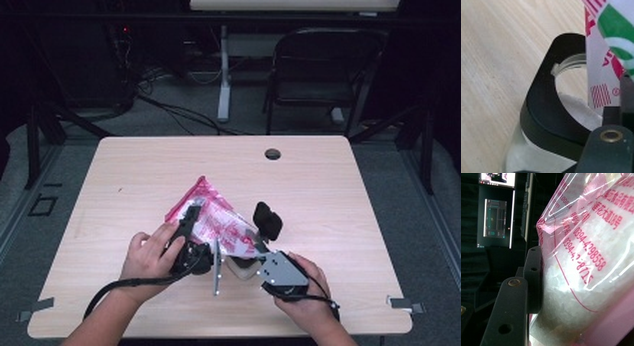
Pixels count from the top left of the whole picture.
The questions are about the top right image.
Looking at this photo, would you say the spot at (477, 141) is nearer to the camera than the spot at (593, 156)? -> no
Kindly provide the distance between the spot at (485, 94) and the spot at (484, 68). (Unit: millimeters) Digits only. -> 25
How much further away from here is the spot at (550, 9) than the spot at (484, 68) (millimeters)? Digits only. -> 76
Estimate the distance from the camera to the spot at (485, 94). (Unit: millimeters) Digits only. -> 224
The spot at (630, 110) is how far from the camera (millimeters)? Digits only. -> 78
